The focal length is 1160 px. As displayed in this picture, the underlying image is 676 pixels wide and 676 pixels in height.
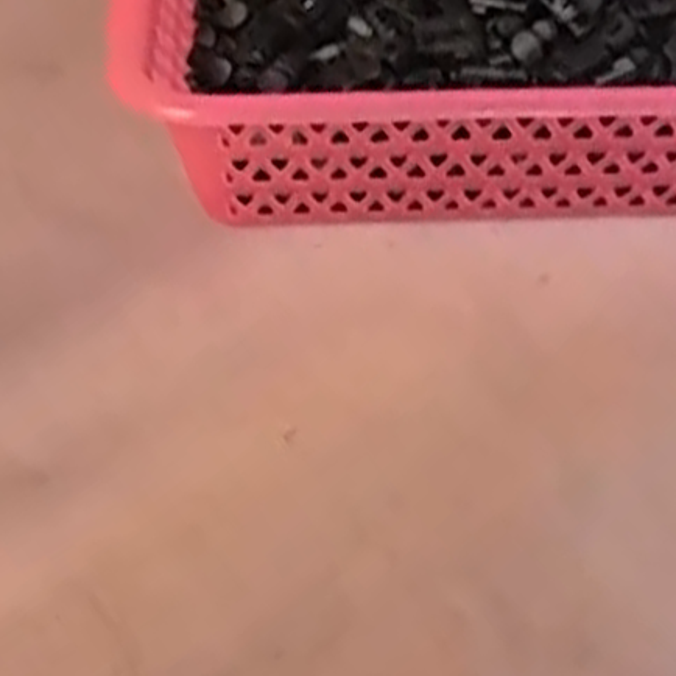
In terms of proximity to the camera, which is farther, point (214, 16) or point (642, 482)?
point (214, 16)

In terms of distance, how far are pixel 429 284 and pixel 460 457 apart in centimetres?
8.6

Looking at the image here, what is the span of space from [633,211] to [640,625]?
0.187 meters

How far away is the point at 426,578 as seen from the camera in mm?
345

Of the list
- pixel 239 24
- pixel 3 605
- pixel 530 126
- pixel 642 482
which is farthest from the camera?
pixel 239 24

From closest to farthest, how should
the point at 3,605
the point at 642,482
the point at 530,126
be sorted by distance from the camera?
the point at 3,605 < the point at 642,482 < the point at 530,126

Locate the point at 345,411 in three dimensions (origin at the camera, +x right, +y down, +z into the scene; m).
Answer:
(0.002, 0.025, 0.385)

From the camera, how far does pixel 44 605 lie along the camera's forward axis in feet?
1.097

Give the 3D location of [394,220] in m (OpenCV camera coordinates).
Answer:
(0.023, -0.046, 0.464)

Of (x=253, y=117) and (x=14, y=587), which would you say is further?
(x=253, y=117)

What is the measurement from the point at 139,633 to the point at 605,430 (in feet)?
0.562

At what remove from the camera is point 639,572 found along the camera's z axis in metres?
0.356

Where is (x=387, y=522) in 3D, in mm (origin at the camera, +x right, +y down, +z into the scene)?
(15, 57, 356)

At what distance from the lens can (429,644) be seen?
1.084ft

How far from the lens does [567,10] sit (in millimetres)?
481

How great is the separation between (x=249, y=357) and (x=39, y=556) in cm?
10.4

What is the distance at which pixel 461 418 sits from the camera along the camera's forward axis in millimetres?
388

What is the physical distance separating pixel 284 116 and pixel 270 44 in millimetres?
69

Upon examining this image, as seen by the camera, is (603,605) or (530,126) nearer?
(603,605)

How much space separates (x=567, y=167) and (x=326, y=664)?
0.707 ft

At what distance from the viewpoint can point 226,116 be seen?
405mm

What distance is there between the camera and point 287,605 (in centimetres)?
33.2

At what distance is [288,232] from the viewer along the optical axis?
1.515 feet
